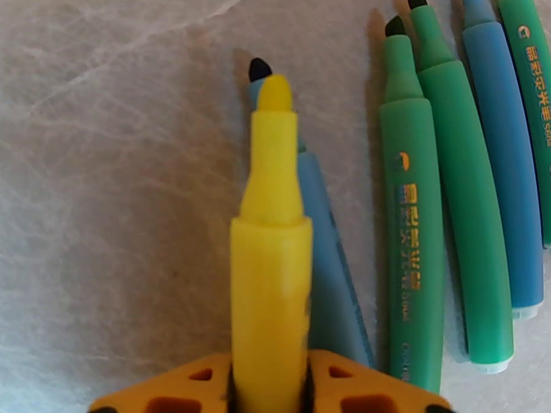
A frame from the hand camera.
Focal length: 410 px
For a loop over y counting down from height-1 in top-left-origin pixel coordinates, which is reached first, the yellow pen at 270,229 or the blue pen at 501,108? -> the yellow pen
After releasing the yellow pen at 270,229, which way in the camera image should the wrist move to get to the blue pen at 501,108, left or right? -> right
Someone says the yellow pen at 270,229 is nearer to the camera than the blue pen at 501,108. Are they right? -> yes
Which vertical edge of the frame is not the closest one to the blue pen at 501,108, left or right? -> left
